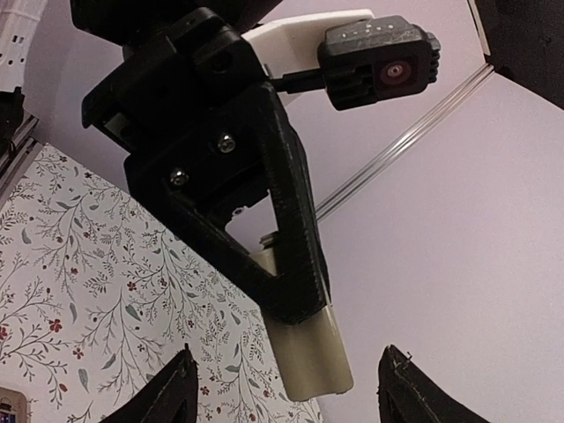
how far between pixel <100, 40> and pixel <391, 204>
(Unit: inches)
about 30.3 inches
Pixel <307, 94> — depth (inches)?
about 25.0 inches
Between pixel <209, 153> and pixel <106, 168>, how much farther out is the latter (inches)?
about 19.4 inches
